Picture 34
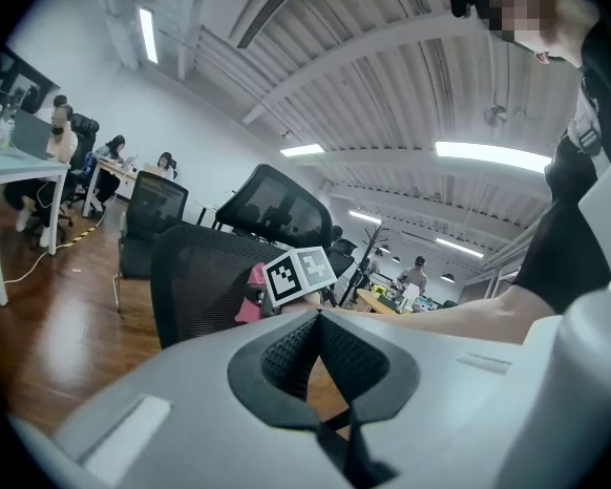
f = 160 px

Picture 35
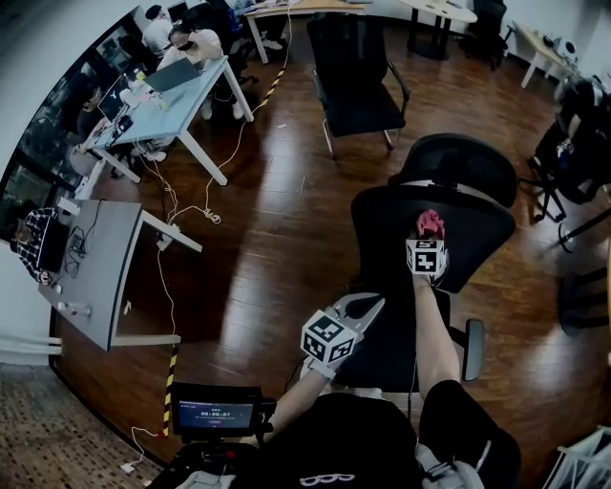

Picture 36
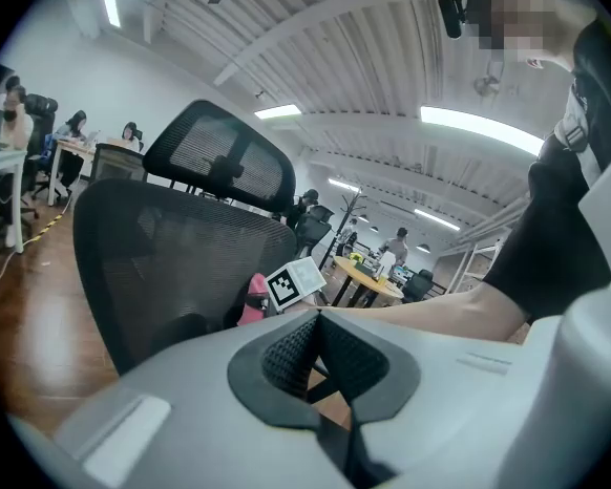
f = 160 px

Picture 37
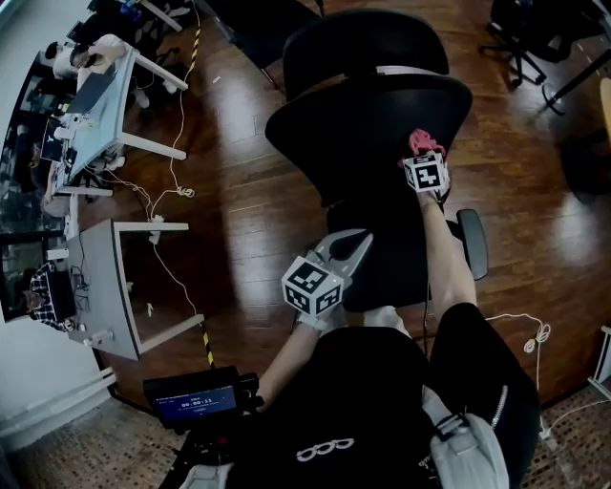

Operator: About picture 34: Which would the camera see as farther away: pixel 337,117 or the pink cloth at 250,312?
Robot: Pixel 337,117
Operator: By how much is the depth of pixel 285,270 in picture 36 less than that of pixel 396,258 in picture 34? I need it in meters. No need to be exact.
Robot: 3.9 metres
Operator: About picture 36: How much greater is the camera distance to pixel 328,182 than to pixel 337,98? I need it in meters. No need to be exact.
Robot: Approximately 2.5 metres
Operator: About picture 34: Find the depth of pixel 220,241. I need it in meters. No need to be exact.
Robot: Approximately 0.3 metres
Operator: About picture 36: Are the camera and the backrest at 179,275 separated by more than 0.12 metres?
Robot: Yes
